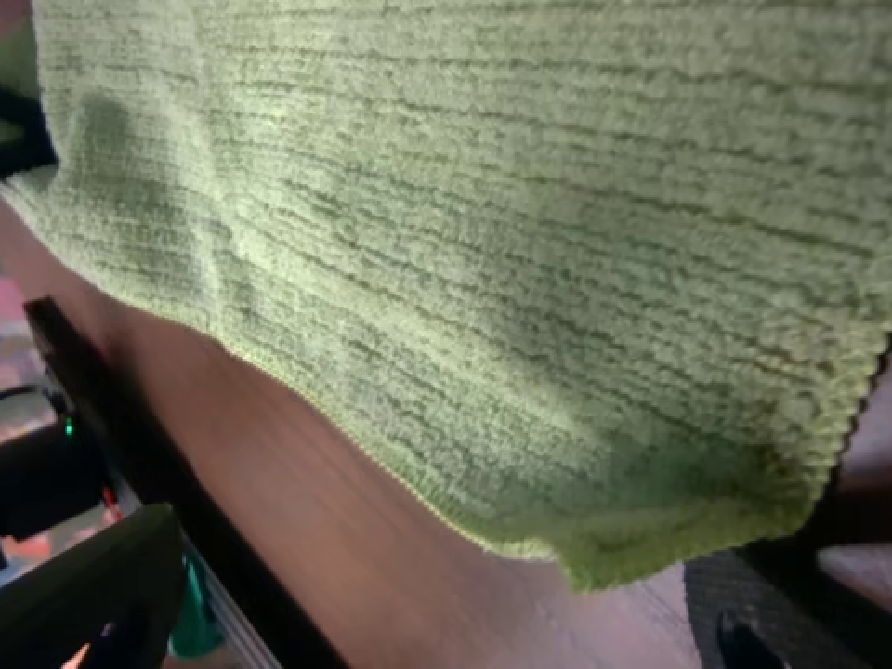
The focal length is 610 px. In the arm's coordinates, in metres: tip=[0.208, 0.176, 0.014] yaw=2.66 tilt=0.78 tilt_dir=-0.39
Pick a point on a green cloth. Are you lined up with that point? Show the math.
Green cloth: pixel (550, 222)
Where the gripper would land if lowered vertically: (531, 472)
Offset right in the image ≈ -0.002 m
Offset up in the image ≈ 0.047 m
Image right, in the arm's axes = (cos(yaw), sin(yaw)) = (cos(2.66), sin(2.66)) = (-0.886, 0.463)
Image up, in the arm's axes = (-sin(yaw), cos(yaw)) = (-0.463, -0.886)
Move = offset right · image right + offset up · image up = -0.002 · (-0.886, 0.463) + 0.047 · (-0.463, -0.886) = (-0.020, -0.043) m
Goal = tip + move = (0.208, 0.176) + (-0.020, -0.043) = (0.188, 0.133) m
Distance to move = √((-0.020)² + (-0.043)²) = 0.047 m
Lined up (within 0.02 m)? 0.047 ≥ 0.02, so no
